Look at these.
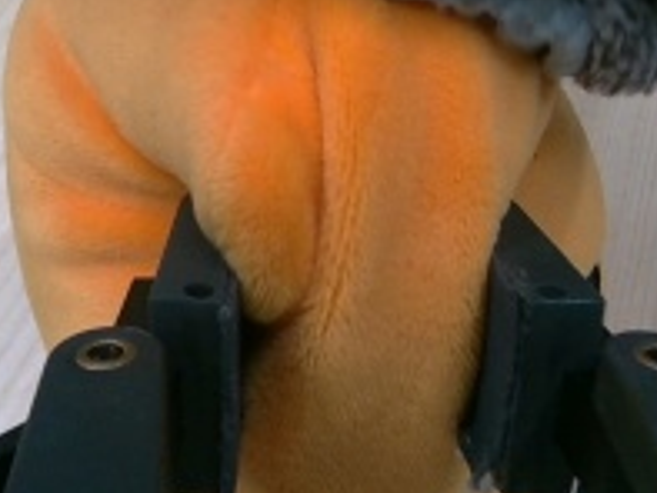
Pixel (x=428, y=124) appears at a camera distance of 8 centimeters.
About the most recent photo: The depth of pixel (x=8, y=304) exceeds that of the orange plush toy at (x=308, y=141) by 13 centimeters.
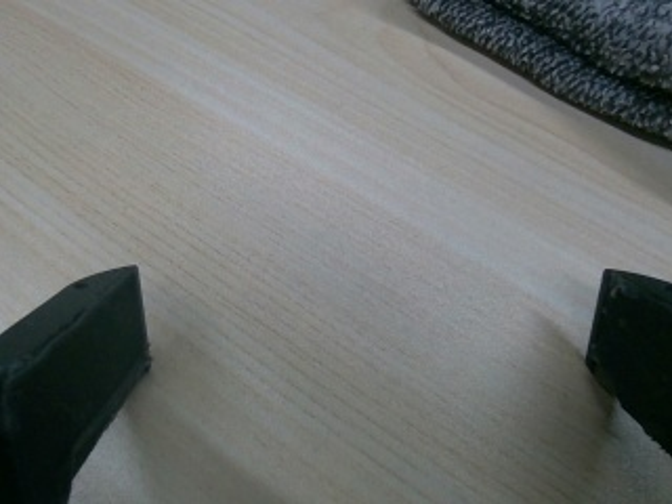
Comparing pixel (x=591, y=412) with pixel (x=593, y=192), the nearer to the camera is pixel (x=591, y=412).
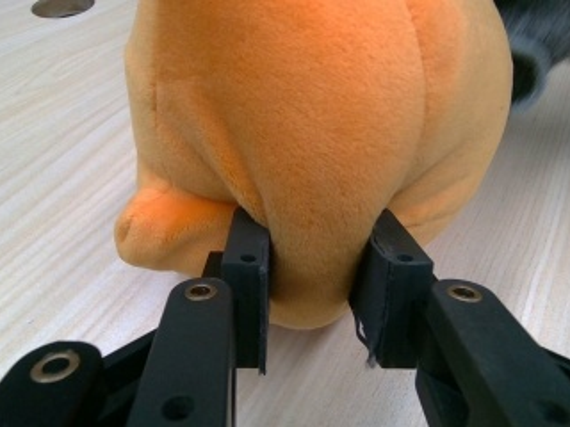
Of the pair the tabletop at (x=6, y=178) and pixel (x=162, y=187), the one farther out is the tabletop at (x=6, y=178).
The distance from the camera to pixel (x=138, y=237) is 11 centimeters.
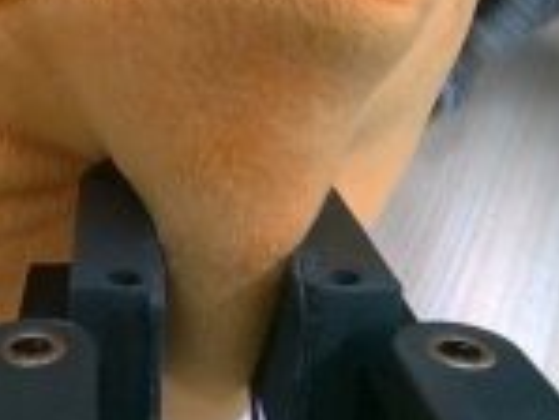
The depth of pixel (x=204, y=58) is 8 centimeters.
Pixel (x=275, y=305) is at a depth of 9 centimeters.
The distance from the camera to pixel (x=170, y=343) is 9 centimeters.
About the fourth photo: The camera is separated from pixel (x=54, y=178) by 9 centimeters.
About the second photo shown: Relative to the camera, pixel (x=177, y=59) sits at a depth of 14 centimeters.
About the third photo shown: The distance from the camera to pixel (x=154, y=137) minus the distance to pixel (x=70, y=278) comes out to -6 centimeters.
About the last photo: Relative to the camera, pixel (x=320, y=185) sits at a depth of 9 centimeters.
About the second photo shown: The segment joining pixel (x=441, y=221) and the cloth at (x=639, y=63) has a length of 6 centimeters.
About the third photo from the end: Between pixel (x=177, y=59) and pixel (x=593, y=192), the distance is 13 centimeters.
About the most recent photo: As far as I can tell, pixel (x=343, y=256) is 9 centimeters from the camera.
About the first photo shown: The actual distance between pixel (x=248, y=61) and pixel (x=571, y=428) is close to 5 centimeters.
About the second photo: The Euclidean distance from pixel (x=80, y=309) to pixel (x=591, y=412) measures 10 centimeters.
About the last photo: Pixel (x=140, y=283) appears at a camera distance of 8 centimeters.
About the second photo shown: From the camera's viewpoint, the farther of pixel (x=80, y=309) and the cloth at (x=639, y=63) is the cloth at (x=639, y=63).
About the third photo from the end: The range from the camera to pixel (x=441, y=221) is 11 centimeters.
